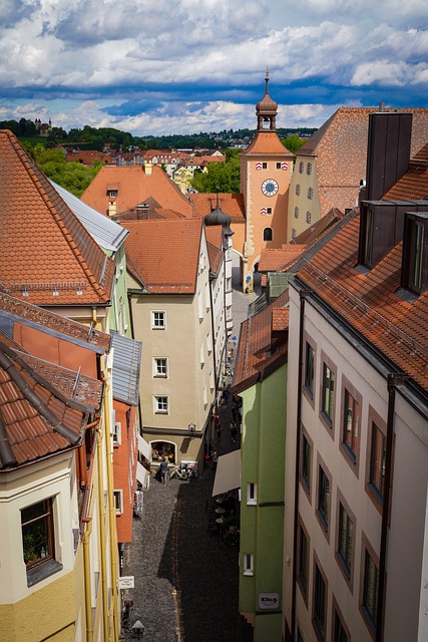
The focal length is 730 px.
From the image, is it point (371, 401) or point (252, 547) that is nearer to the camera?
point (371, 401)

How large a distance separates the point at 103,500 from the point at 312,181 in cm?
5250

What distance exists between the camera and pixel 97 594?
45.2ft

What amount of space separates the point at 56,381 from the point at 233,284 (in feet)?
215

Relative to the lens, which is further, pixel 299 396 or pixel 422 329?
pixel 299 396

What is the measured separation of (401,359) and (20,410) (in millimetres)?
5341

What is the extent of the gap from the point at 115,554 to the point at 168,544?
888 centimetres

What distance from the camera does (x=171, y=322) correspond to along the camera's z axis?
32.6m

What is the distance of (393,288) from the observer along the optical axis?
42.0 feet

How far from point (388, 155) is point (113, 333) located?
1039cm

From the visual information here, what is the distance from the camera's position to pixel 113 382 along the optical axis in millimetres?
19047

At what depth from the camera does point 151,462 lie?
34.2 m

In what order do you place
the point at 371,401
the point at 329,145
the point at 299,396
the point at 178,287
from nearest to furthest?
the point at 371,401, the point at 299,396, the point at 178,287, the point at 329,145

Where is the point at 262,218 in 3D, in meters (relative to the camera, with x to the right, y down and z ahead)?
(5.05, -10.79, 76.31)

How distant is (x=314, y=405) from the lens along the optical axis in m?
15.7

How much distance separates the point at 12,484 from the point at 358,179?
185 ft

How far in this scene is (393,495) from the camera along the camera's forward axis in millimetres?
10438

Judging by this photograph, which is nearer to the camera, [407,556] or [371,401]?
[407,556]

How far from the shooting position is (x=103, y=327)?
1861 cm

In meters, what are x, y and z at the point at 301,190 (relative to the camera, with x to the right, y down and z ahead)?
(8.25, -12.38, 68.75)

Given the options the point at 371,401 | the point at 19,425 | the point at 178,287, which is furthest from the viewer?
the point at 178,287

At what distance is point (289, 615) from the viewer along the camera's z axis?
1881 centimetres

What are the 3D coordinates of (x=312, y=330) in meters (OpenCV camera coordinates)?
(2.09, 0.20, 15.47)
